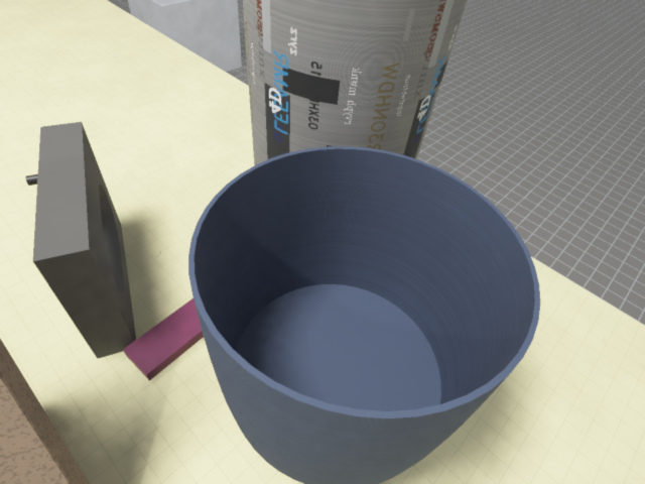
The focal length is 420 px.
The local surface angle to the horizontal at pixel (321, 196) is 89°.
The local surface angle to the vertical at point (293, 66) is 1°.
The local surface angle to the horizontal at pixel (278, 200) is 89°.
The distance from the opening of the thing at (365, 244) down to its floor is 107 millimeters.
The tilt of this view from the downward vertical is 43°.
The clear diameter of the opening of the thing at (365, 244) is 133 millimeters.
